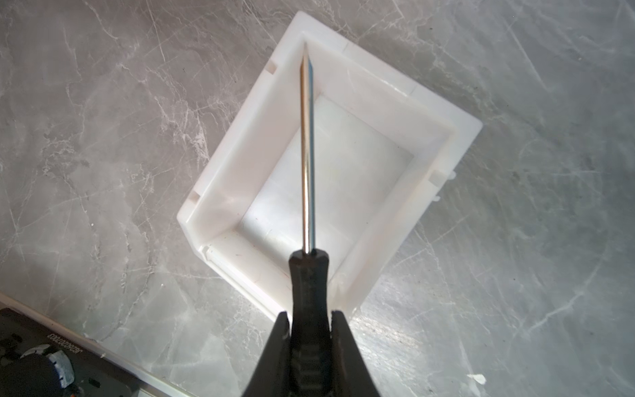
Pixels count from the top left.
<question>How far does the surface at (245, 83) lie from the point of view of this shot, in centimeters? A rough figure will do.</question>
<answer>About 23cm</answer>
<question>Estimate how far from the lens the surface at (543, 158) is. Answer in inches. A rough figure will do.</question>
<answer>About 7in</answer>
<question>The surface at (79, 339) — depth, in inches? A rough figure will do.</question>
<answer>About 10in</answer>
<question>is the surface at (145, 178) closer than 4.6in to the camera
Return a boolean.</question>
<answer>False</answer>
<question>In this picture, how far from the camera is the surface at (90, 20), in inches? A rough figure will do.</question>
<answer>About 10in</answer>
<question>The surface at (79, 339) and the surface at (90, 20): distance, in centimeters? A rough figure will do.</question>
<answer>About 34cm</answer>
